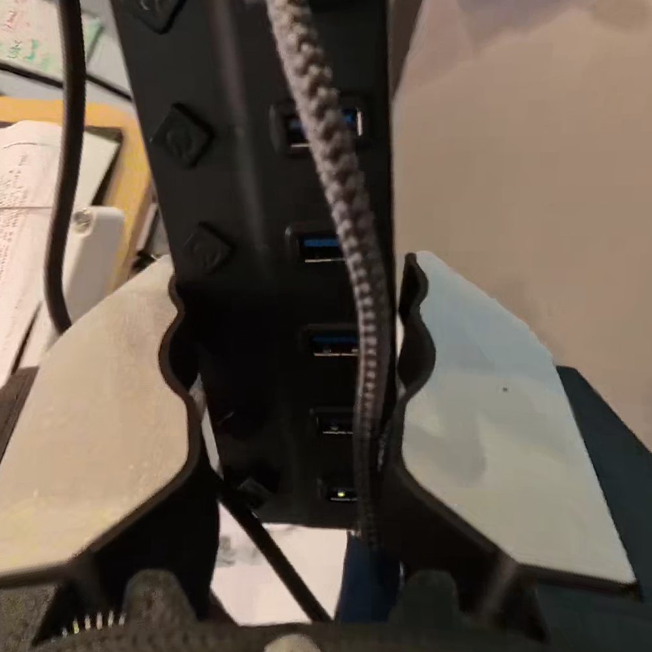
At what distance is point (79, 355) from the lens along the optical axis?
9.0cm

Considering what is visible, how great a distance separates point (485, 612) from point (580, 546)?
0.046 ft

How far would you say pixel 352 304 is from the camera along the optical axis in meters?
0.103

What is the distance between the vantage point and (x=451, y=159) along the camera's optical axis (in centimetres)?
31.4

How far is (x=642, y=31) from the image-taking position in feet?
0.762

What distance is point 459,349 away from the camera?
3.74 inches

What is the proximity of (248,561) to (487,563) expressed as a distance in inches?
13.28

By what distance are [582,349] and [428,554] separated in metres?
0.170

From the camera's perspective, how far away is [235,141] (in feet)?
0.292

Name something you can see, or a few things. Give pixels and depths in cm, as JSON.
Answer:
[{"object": "hub", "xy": [246, 94], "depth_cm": 8.4}, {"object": "whiteboard", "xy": [8, 26], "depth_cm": 117.4}]

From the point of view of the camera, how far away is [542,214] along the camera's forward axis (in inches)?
9.81

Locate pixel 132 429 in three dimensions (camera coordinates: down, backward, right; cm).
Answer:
(1.5, -7.7, -2.9)

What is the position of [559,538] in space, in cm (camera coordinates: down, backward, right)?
(2.5, -6.7, 2.8)

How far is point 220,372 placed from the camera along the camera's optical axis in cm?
11.7
